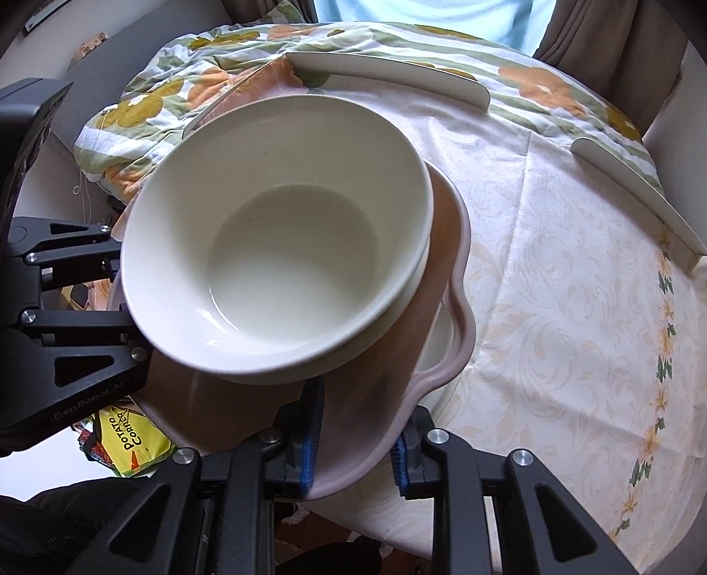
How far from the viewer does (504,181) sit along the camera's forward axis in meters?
0.208

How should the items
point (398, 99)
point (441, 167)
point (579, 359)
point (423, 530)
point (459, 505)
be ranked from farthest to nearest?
point (398, 99)
point (441, 167)
point (579, 359)
point (423, 530)
point (459, 505)

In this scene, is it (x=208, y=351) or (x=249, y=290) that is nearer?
(x=208, y=351)

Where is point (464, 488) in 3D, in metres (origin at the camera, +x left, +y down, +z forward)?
(-0.027, 0.048, 0.052)

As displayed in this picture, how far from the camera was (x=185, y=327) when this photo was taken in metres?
0.093

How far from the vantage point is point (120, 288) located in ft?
0.329

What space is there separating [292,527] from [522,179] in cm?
94.8

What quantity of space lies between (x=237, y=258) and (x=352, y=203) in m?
0.059

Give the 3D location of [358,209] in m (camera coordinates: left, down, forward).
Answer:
(-0.002, -0.036, 0.128)

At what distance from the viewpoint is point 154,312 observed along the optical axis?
8.1cm

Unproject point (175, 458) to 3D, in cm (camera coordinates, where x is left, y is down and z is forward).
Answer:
(5.2, 4.8, 6.0)

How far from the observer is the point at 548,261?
0.178m

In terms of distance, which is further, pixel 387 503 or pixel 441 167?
pixel 441 167

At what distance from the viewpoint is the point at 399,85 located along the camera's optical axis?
26.2 cm

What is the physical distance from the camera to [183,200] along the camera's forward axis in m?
0.106

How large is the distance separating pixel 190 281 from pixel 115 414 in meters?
0.983

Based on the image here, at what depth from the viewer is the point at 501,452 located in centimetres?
13.3

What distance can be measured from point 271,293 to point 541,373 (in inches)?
6.57

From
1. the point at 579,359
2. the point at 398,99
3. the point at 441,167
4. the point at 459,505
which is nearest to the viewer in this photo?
the point at 459,505

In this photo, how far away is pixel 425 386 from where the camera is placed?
8.2cm

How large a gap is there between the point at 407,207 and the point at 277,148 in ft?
0.227

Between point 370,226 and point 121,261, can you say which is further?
point 370,226

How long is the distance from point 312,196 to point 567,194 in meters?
0.234
